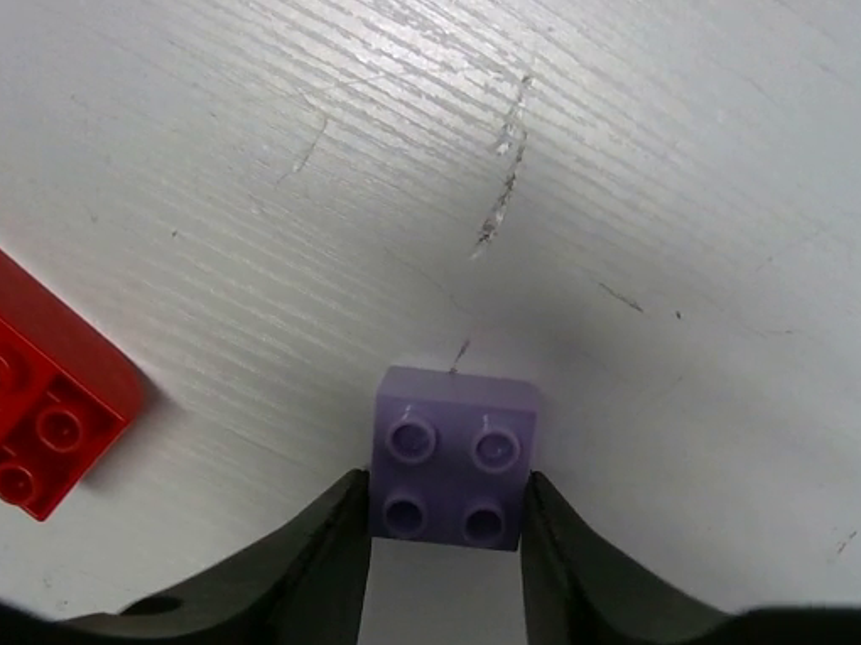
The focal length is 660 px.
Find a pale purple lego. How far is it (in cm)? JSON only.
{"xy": [453, 434], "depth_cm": 12.8}
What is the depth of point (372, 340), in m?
0.141
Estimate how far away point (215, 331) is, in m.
0.141
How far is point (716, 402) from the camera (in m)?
0.145
